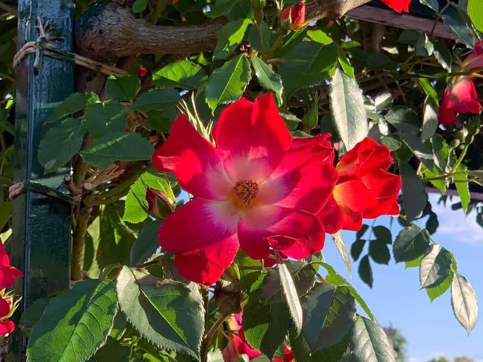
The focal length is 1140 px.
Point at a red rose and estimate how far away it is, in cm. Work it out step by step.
Pixel: (245, 189)
Opposite edges: (167, 249), (322, 135)
Span in the image = sqrt((322 - 167)^2 + (249 - 135)^2) = 192 px
True span ≈ 9.5 cm
Distance from the camera = focal length * true span / span in the image = 1140 * 9.5 / 192 = 56.4 cm
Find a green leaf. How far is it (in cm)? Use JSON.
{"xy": [71, 329], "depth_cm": 54.1}
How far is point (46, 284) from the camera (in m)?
0.699
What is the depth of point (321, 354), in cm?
59.2
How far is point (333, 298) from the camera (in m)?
0.596
